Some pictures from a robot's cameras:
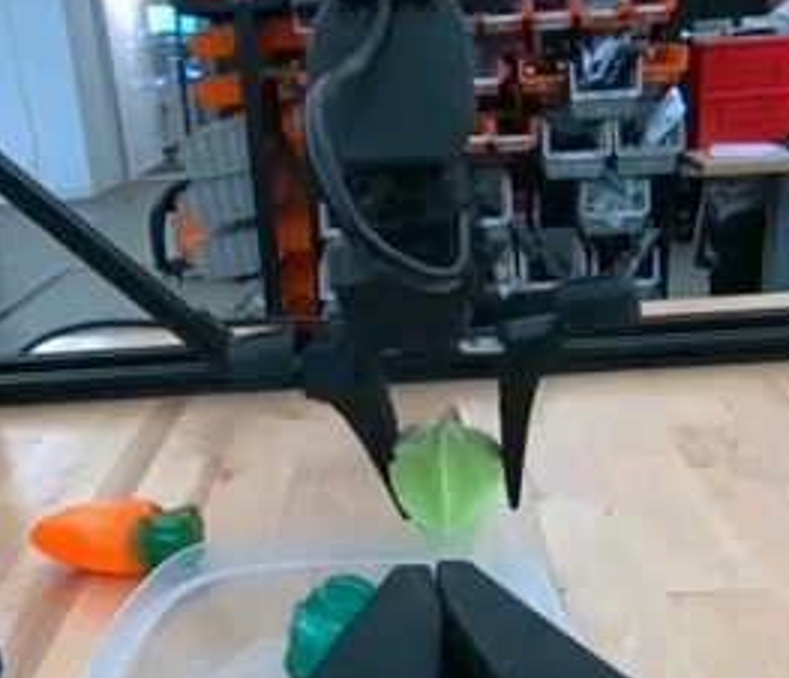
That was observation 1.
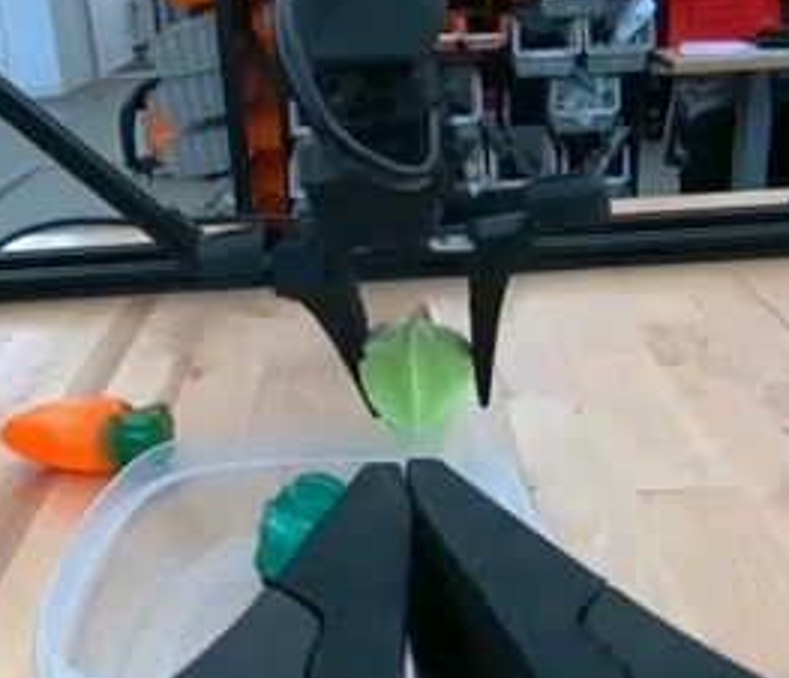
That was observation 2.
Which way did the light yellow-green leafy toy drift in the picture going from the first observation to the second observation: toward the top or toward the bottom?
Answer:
toward the top
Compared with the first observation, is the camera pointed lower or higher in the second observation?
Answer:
lower
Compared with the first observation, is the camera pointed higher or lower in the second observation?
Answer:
lower
